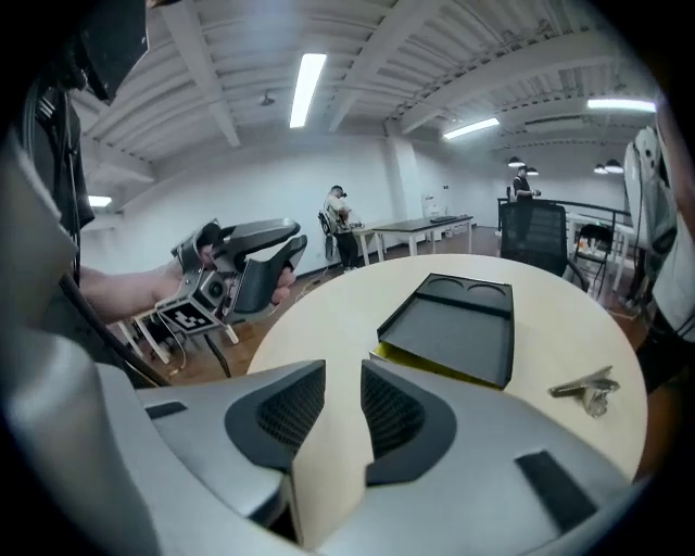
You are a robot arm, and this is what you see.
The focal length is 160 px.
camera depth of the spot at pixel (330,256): 9 ft
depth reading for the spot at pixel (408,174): 10 ft
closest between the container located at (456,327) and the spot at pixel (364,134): the container located at (456,327)
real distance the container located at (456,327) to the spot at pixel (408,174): 13 ft
